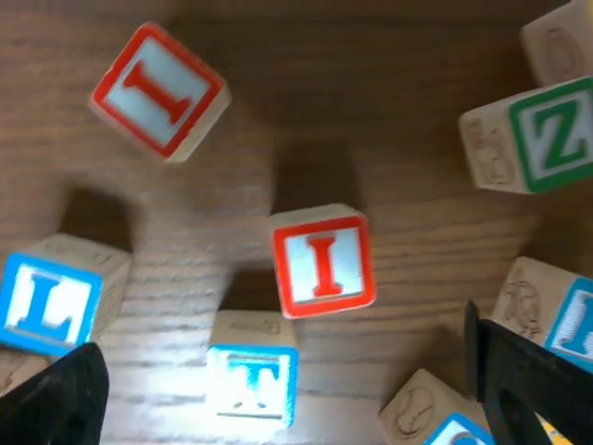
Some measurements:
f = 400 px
How far forward until the jaws are level with the block at pixel x=159, y=98, in mm? Number only.
Answer: 50
How far forward until the jaws are level with the red-faced cube at pixel x=319, y=234, in mm? Number only.
Answer: 41
How far left or right should I steer the arm to line up with the red-faced cube at pixel x=319, y=234, in mm? Number only. Count right as positive.
Answer: +14
